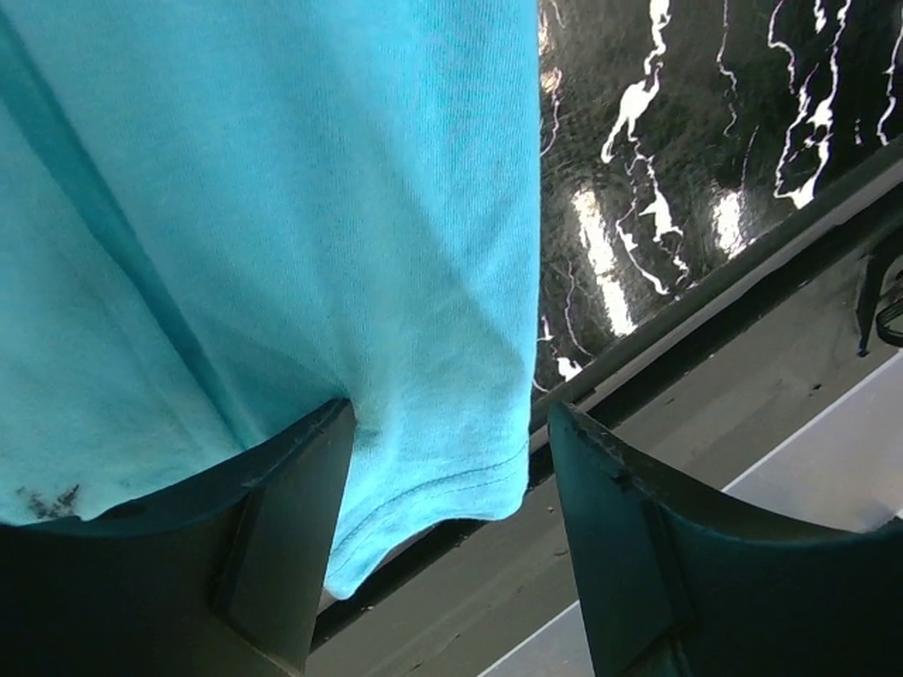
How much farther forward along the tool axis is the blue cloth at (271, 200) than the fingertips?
Still 0.5 inches.

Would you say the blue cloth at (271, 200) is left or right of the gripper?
left

